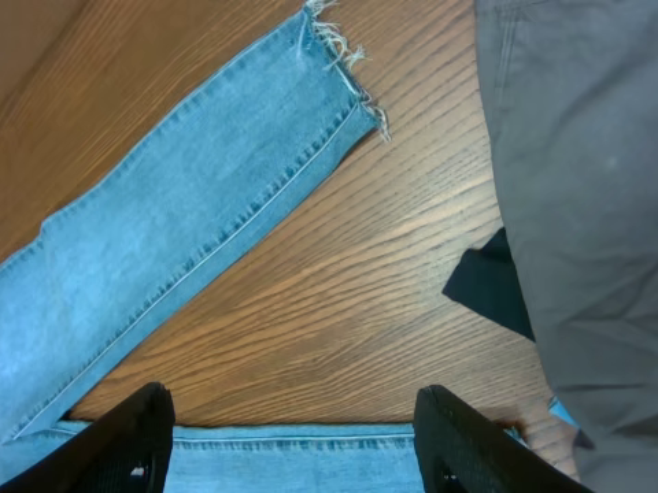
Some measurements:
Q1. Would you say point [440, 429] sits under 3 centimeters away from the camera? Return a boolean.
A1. False

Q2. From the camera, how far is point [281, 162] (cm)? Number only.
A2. 38.8

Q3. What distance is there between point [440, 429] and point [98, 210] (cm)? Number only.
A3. 49.5

